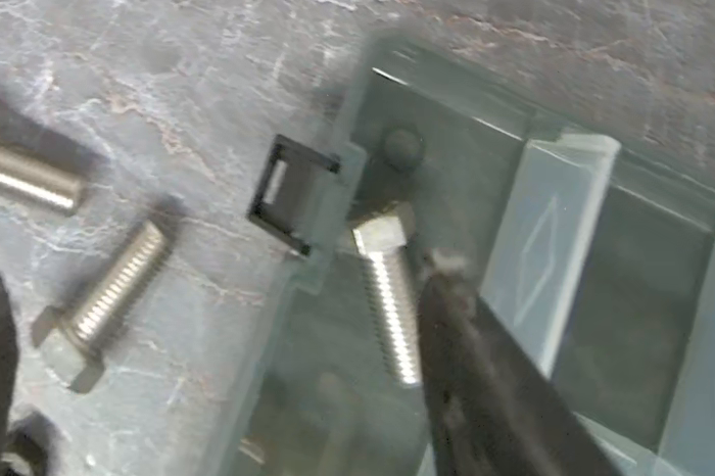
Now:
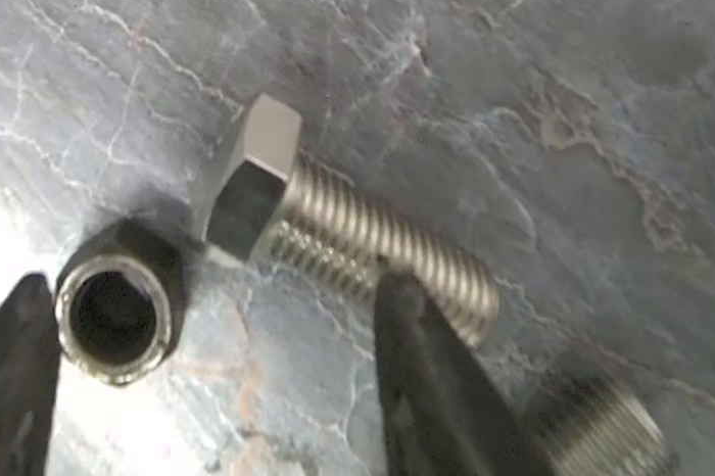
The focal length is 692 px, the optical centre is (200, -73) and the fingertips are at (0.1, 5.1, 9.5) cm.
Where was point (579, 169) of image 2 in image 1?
[131, 122]
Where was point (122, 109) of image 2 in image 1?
out of view
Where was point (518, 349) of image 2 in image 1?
[113, 220]
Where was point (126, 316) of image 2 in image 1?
out of view
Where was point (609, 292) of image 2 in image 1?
[151, 180]
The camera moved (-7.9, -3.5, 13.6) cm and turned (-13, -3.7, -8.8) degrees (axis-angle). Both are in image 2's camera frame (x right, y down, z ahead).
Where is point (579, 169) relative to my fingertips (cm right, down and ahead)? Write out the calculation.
Match in image 1: (131, 122)
Lens distortion: small
Corrected for the turn = (131, 122) rotated by (13, 3.7, 8.8) degrees = (161, -49)
Disparity in x = 161 - 579 = -418 px
Pixels from centre = 161 - 200 = -39 px
Depth = (focal length · move right - pixels from centre · move ahead) / disparity = (692 · (-7.9) - (-39) · 13.6) / (-418) = (-5466.8 - (-530.4)) / (-418) = -4936.4 / (-418) = 11.8 cm
Right of the camera ≈ 6.5 cm
Down from the camera ≈ 3.9 cm
From the fingertips = (right, down, depth) - fingertips = (6.5, 3.9, 11.8) - (0.1, 5.1, 9.5) = (6.4, -1.2, 2.3) cm
Between the fingers? no
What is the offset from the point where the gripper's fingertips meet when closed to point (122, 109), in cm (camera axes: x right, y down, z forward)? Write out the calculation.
Match in image 1: out of view, so can't triangulate
Estimated depth ≈ 12.9 cm
Right of the camera ≈ -1.5 cm
Down from the camera ≈ 3.2 cm
From the fingertips = (right, down, depth) - fingertips = (-1.5, 3.2, 12.9) - (0.1, 5.1, 9.5) = (-1.6, -1.9, 3.4) cm
Between the fingers? no
